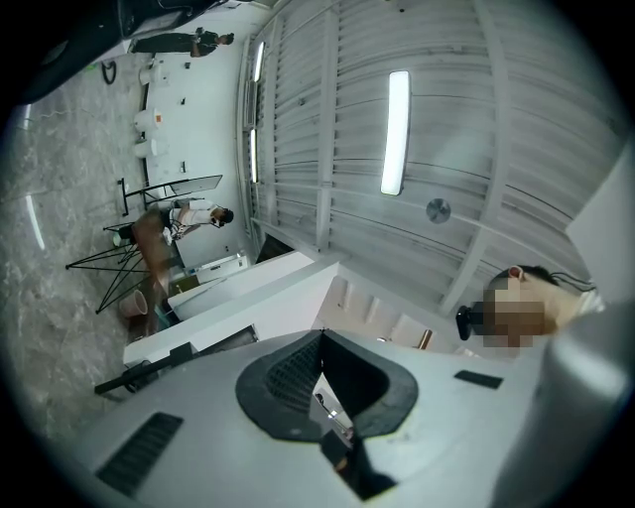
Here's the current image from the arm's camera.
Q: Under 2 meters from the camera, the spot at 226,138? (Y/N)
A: N
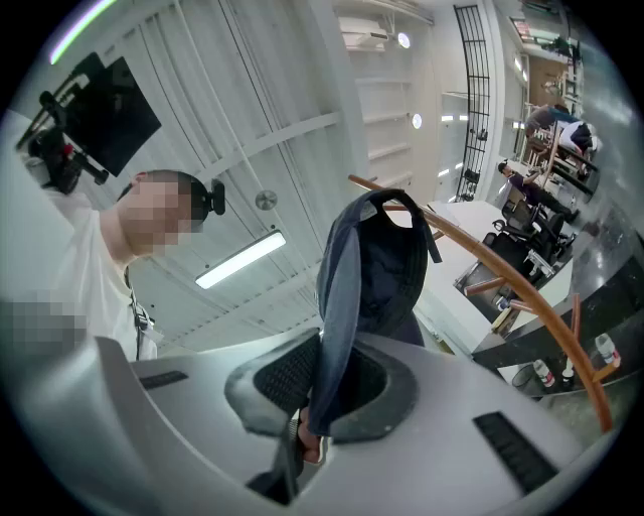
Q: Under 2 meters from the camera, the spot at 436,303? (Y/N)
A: Y
